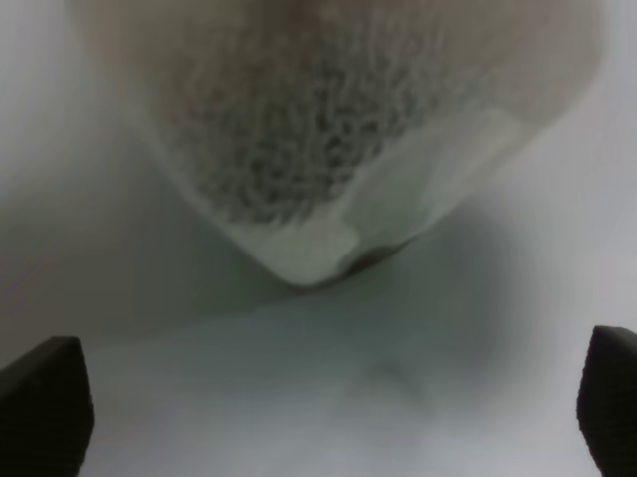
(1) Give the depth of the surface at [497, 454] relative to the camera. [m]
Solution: It's roughly 0.133 m from the lens.
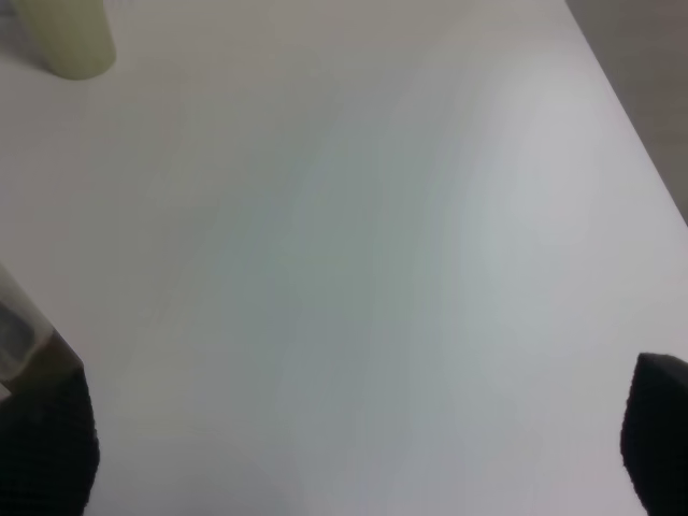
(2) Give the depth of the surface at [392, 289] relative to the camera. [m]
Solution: It's roughly 0.390 m from the lens.
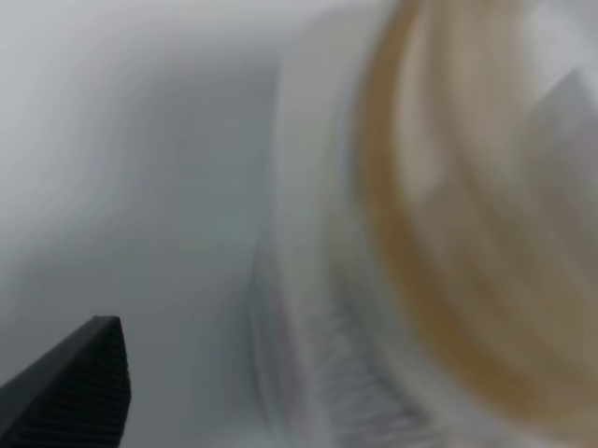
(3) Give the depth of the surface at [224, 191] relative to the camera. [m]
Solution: It's roughly 0.168 m from the lens.
